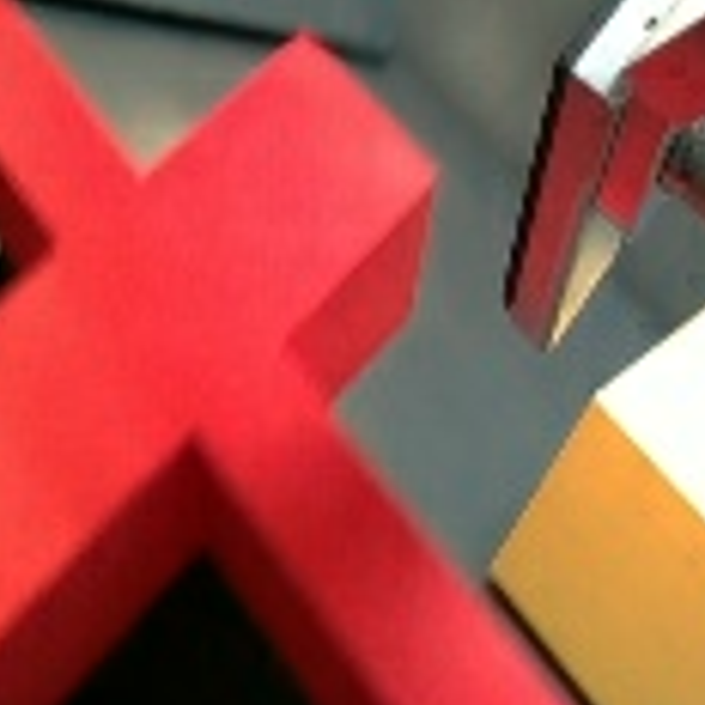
Prompt: Report the depth value at pixel (373, 701).
Response: about 11.5 cm

Prompt: Pixel (385, 446): less than 20 cm from camera?
Response: nope

Prompt: Check whether the distance from the camera to pixel (167, 550) is below 20 cm.
Response: yep

